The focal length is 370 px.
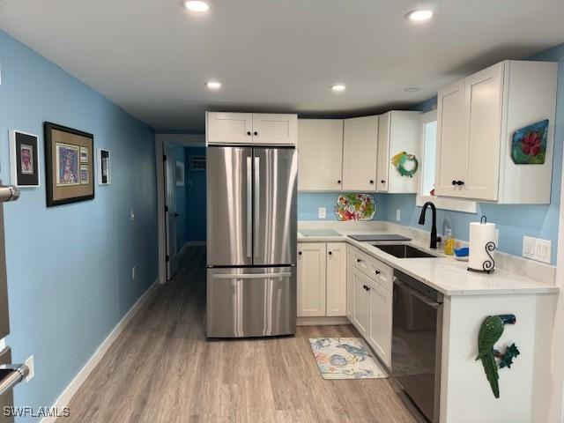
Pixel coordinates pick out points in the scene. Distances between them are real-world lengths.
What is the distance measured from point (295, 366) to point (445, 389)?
4.26ft

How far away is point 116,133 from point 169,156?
74.6 inches

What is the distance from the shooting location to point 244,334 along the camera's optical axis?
348 cm

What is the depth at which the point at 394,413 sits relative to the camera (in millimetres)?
2385

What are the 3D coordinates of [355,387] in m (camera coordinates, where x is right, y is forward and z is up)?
(0.54, 2.69, -1.29)

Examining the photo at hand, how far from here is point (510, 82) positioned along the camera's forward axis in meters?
2.01

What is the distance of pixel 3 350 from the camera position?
1.04m

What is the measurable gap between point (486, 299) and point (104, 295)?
2914mm

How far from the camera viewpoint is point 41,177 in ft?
7.12

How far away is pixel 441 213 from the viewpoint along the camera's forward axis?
3188mm

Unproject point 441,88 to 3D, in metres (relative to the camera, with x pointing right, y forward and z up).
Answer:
(1.15, 2.65, 0.89)

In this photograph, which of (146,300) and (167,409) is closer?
(167,409)

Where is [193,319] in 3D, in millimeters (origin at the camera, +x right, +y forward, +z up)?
(-969, 4020, -1181)

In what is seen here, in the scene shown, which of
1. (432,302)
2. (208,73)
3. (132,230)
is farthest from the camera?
(132,230)

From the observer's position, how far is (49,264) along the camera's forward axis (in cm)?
225

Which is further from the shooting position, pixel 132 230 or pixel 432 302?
pixel 132 230

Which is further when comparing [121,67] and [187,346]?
[187,346]

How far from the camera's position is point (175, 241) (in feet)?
19.6

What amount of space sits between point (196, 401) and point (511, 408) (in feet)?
6.34

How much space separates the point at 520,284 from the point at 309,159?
2.38 metres

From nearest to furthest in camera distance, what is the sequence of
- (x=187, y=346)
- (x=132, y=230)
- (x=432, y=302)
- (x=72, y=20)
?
(x=72, y=20) < (x=432, y=302) < (x=187, y=346) < (x=132, y=230)

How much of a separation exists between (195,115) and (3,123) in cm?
241

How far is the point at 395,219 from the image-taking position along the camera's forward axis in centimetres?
401
